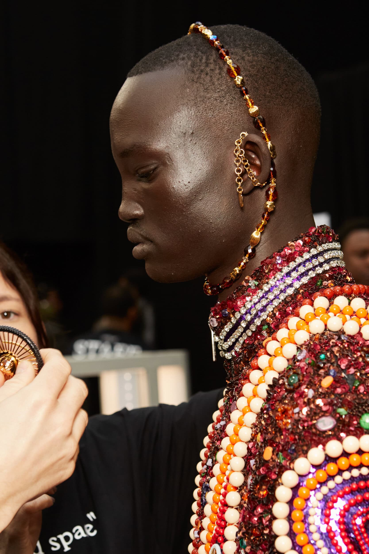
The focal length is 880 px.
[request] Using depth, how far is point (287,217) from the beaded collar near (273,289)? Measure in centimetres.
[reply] About 7.8 cm, straight-line.
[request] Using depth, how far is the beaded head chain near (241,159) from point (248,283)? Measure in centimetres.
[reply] About 11.5 cm, straight-line.
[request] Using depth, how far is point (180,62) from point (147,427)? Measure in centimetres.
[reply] About 43.6 cm, straight-line.
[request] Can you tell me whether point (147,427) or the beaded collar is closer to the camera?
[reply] Looks like the beaded collar.
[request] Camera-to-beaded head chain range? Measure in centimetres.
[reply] It's roughly 81.6 cm from the lens.
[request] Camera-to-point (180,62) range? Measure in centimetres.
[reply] It's 83.8 cm away.
